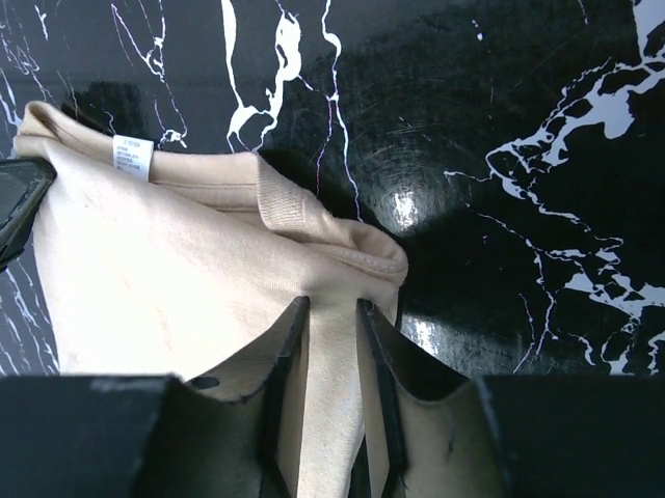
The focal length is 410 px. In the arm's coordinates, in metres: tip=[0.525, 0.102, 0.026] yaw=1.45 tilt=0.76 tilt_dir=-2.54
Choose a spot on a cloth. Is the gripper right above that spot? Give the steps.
Cloth: pixel (167, 272)
Where the gripper would land: (331, 306)
Gap right in the image ≈ -0.085 m
Gap up in the image ≈ -0.002 m
Image right, in the arm's axes = (cos(yaw), sin(yaw)) = (cos(1.45), sin(1.45)) = (0.121, 0.993)
Image up, in the arm's axes = (-sin(yaw), cos(yaw)) = (-0.993, 0.121)
Move = gap right * image right + gap up * image up = -0.085 * (0.121, 0.993) + (-0.002) * (-0.993, 0.121) = (-0.008, -0.085) m
Goal = tip + move = (0.525, 0.102) + (-0.008, -0.085) = (0.517, 0.017) m
Distance to move = sqrt((-0.008)^2 + (-0.085)^2) = 0.085 m
Lined up (within 0.02 m)? 0.085 >= 0.02, so no
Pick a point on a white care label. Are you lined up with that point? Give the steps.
White care label: pixel (132, 153)
Where the gripper would land: (331, 306)
Gap right in the image ≈ -0.119 m
Gap up in the image ≈ 0.050 m
Image right, in the arm's axes = (cos(yaw), sin(yaw)) = (cos(1.45), sin(1.45)) = (0.121, 0.993)
Image up, in the arm's axes = (-sin(yaw), cos(yaw)) = (-0.993, 0.121)
Move = gap right * image right + gap up * image up = -0.119 * (0.121, 0.993) + 0.050 * (-0.993, 0.121) = (-0.064, -0.112) m
Goal = tip + move = (0.525, 0.102) + (-0.064, -0.112) = (0.461, -0.010) m
Distance to move = sqrt((-0.064)^2 + (-0.112)^2) = 0.129 m
Lined up (within 0.02 m)? 0.129 >= 0.02, so no
